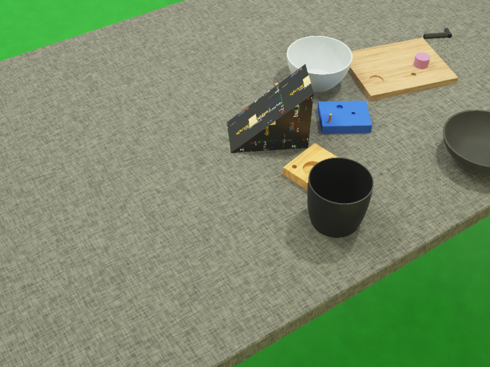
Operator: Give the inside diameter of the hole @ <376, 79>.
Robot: 2.5 centimetres
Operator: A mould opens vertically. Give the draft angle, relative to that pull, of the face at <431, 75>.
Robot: 90 degrees
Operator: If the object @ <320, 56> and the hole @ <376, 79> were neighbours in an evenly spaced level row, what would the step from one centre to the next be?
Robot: 10.5 centimetres
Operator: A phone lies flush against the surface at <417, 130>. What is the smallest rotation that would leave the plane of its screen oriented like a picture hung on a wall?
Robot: 90 degrees
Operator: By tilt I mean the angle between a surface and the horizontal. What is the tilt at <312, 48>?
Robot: 71 degrees
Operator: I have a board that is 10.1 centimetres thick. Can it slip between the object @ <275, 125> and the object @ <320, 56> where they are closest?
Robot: no
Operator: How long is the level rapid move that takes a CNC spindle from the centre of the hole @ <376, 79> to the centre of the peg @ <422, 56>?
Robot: 9.8 centimetres
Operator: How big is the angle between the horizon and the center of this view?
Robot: 46 degrees
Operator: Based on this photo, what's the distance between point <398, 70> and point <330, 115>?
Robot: 20.4 centimetres
